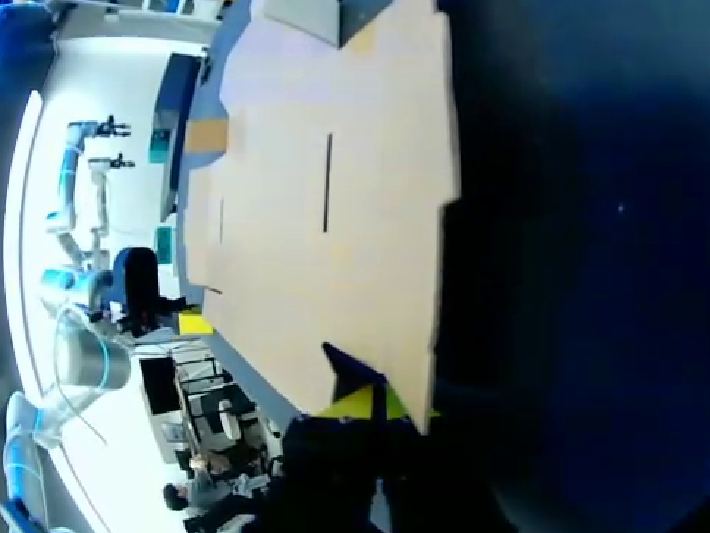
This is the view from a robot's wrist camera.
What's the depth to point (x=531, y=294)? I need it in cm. The camera is separated from point (x=531, y=294) by 6.4 centimetres.
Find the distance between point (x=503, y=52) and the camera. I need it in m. Seen from the camera, point (x=503, y=52) lies at a depth of 0.064 metres.
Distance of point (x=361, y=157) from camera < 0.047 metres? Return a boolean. false
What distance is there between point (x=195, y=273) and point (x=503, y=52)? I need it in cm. The actual distance between point (x=195, y=273) and point (x=503, y=52) is close to 34.9 centimetres.
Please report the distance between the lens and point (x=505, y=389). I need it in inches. The distance from the camera to point (x=505, y=389) is 2.7 inches.
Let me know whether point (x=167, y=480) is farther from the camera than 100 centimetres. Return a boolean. true
